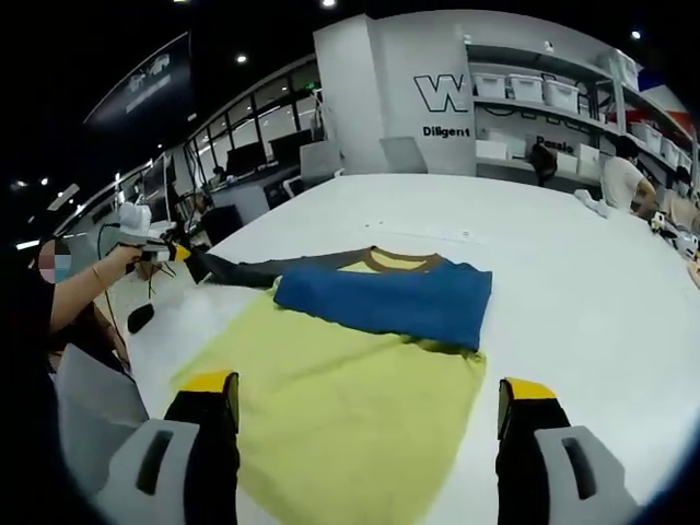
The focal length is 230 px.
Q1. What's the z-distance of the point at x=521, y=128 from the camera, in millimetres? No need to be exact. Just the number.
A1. 1611

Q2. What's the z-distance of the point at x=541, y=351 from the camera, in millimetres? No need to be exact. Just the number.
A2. 203

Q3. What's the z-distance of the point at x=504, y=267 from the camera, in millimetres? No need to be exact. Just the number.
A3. 342

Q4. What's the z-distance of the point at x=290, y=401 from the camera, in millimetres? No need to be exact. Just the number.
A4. 211

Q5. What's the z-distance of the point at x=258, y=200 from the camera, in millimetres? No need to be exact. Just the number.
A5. 2035

